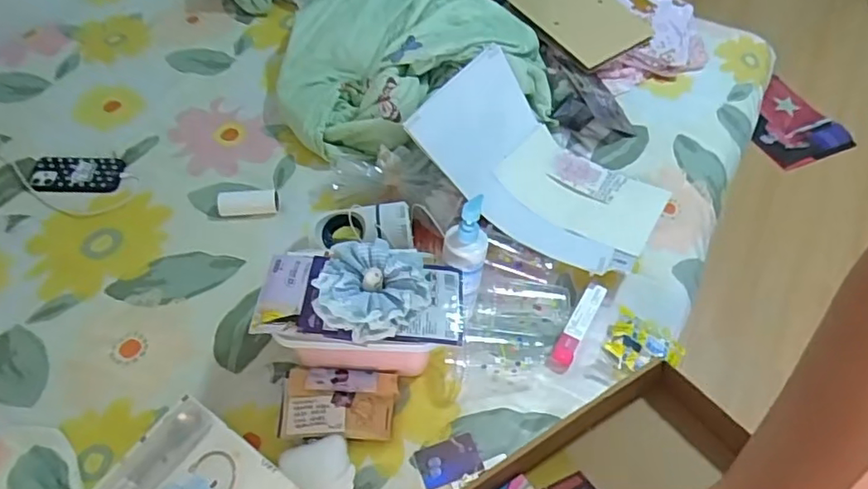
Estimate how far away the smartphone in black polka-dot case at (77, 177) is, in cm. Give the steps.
Endpoints: (30, 174), (123, 176)
Real span: about 17.8 cm
Span in the image = sqrt((123 - 30)^2 + (176 - 174)^2) = 93 px
Focal length: about 580 px
Distance = focal length * real span / span in the image = 580 * 17.8 / 93 = 111.0 cm
